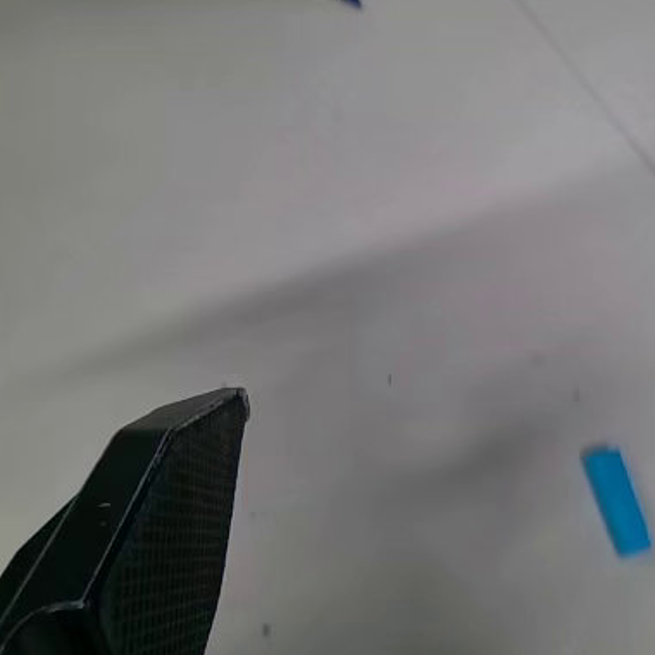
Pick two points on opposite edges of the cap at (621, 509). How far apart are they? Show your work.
Real size ≈ 3.6 cm
Opposite edges: (597, 446), (638, 555)
Size in the image = sqrt((638 - 597)^2 + (555 - 446)^2) = 116 px
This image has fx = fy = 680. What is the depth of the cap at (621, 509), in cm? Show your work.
Distance = focal length * real size / size in the image = 680 * 3.6 / 116 = 21.1 cm
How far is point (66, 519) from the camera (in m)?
0.07
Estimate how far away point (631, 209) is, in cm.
28.7
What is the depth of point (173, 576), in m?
0.07
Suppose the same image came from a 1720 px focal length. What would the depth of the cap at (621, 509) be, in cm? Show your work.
Distance = focal length * real size / size in the image = 1720 * 3.6 / 116 = 53.4 cm
